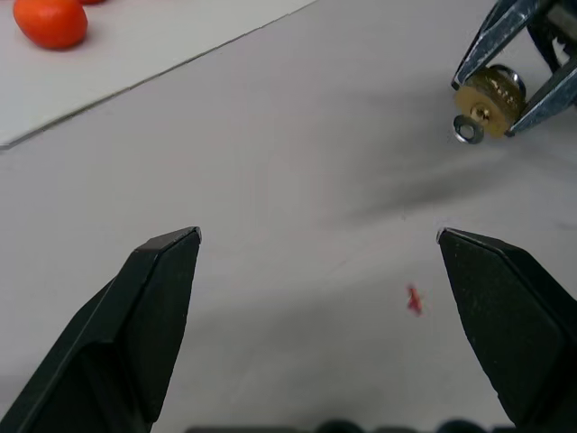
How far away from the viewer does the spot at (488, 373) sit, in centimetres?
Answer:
about 7.8 centimetres
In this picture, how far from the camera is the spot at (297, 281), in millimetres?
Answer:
about 169 millimetres
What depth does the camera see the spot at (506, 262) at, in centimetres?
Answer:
about 7.5 centimetres
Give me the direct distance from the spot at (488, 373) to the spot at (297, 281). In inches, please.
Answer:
about 3.9 inches
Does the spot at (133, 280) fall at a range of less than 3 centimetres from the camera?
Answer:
no
